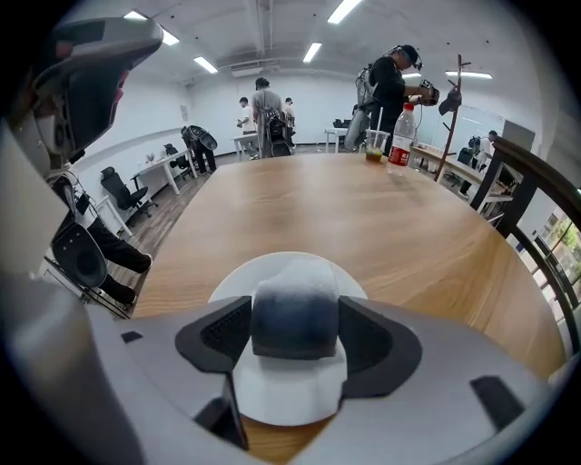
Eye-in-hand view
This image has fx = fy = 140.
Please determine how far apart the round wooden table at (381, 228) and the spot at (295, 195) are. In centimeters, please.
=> 19
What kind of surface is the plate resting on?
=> A light brown wooden tabletop
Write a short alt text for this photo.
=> Gripper holding an object over a white plate
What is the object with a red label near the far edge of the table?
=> It is a clear plastic bottle with a red cap.
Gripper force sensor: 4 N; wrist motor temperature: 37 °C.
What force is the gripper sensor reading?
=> The gripper force sensor reads 4 N.
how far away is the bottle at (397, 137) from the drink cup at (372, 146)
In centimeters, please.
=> 13
